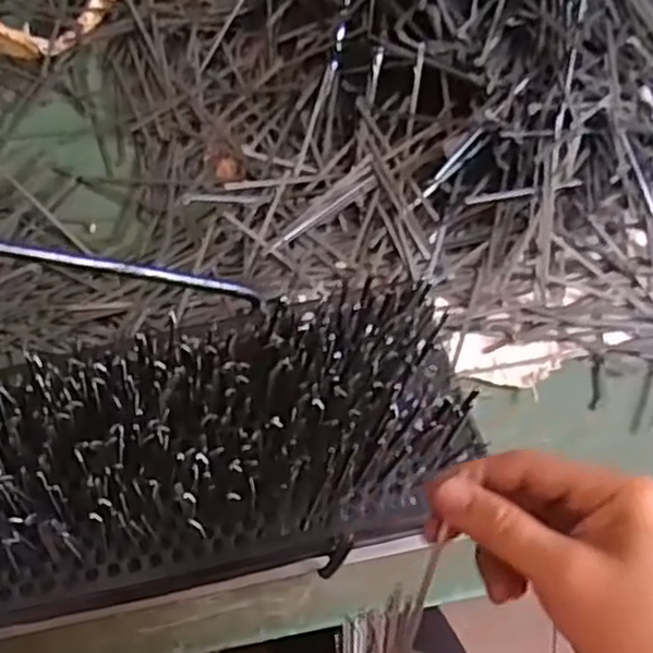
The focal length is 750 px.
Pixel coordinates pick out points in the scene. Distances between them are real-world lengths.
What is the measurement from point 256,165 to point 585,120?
0.761ft

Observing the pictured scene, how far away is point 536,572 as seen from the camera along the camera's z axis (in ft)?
0.984

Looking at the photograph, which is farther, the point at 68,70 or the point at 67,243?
the point at 68,70

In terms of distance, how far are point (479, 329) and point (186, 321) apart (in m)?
0.207

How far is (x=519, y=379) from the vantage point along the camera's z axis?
55.1 centimetres

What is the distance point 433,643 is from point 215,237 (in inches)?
13.47

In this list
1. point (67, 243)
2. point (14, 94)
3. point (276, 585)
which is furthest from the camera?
point (14, 94)

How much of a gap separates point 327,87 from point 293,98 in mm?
27

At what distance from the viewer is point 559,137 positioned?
0.566 metres

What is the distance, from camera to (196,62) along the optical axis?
2.125ft

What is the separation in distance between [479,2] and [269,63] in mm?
159

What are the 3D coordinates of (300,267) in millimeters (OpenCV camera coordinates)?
(-23, -39, 562)

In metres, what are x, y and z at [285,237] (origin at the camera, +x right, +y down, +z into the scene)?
(-0.034, -0.062, 0.570)

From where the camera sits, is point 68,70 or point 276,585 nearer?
point 276,585

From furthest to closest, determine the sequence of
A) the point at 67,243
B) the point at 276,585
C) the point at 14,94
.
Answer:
the point at 14,94, the point at 67,243, the point at 276,585

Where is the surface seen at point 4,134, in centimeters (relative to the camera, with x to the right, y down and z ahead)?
(-26.5, -15.4, 61.1)

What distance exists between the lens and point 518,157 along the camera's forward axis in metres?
0.599

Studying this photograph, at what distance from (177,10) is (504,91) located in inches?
11.08

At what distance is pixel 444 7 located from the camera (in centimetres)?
61.1

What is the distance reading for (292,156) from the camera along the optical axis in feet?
2.013

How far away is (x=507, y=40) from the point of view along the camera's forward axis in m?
0.603

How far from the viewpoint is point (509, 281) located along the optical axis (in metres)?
0.589
